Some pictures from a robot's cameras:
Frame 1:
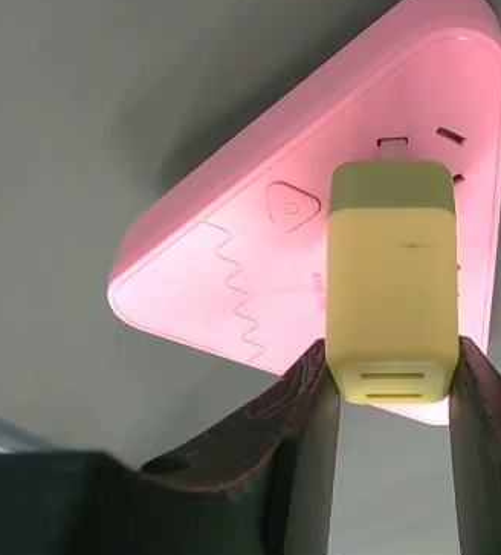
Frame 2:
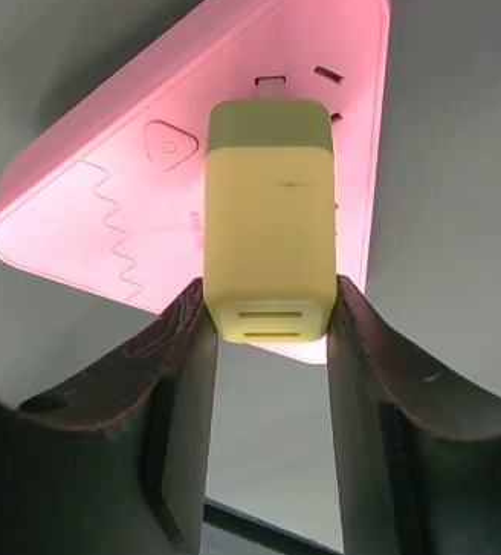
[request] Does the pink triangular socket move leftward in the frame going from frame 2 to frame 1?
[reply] No
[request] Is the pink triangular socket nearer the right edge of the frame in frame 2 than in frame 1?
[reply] No
